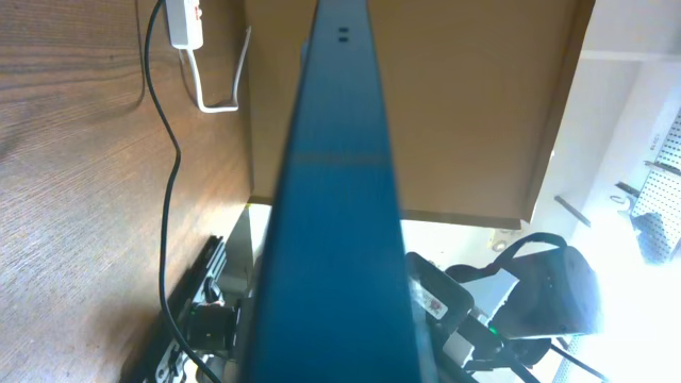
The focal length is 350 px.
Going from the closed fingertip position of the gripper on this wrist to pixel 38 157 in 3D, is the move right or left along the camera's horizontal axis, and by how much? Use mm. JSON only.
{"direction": "left", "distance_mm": 232}

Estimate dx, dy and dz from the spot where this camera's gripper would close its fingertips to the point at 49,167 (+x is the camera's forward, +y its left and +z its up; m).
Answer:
(0.177, 0.233, 0.053)

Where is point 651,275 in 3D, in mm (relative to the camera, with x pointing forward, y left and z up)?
(2143, -1942, -520)

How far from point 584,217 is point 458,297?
309.9 centimetres

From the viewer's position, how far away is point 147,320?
1.410ft

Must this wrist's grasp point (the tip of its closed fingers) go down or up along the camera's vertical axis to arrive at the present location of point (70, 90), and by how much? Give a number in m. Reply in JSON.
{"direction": "up", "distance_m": 0.120}

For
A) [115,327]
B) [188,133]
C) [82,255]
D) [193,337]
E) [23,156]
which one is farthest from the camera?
[188,133]

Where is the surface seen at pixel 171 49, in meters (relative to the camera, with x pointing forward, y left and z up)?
(0.462, 0.230, 0.193)

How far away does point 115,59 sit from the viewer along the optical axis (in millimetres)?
347

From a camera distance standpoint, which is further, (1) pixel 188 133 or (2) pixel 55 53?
(1) pixel 188 133

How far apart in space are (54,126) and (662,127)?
2.985m

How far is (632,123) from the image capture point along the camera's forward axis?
2341mm

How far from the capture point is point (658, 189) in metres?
2.162

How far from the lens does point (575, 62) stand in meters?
0.784

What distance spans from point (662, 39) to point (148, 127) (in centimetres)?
272.7

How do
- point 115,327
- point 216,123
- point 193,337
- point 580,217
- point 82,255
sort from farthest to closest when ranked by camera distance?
point 580,217
point 216,123
point 193,337
point 115,327
point 82,255

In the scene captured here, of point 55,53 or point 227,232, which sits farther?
point 227,232

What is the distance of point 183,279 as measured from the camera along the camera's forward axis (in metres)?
0.531

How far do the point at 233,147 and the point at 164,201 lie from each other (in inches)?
13.54

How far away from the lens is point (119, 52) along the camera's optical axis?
353 millimetres

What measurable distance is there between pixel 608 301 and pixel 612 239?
2.849m

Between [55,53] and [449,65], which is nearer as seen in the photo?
[55,53]

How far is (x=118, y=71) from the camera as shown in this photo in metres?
0.354

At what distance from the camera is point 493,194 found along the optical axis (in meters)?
0.922

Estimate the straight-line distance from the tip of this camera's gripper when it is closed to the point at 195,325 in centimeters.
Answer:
46.8

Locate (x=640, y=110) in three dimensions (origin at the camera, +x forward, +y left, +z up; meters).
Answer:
(2.294, -2.001, 0.551)

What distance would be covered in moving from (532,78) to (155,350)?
0.914 metres
